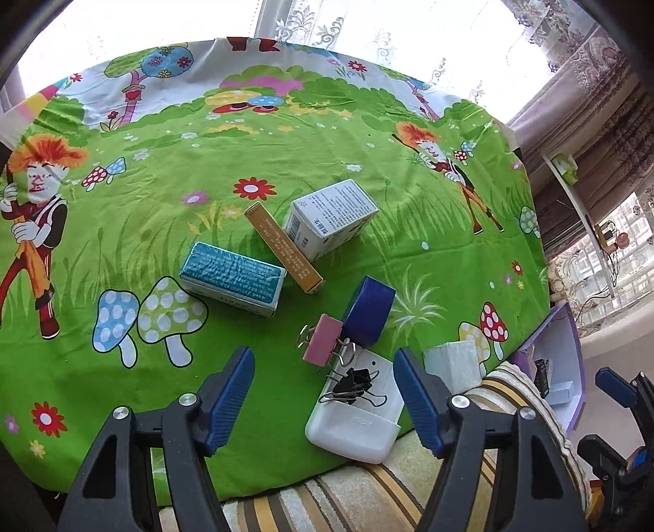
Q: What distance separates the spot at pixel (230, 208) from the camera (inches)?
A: 8.3
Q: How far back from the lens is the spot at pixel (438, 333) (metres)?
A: 0.225
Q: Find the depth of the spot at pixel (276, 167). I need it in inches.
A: 9.8
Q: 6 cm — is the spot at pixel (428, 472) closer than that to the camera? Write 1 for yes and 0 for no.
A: 0
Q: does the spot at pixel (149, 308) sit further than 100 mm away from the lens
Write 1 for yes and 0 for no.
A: 1
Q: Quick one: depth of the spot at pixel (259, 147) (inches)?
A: 10.1
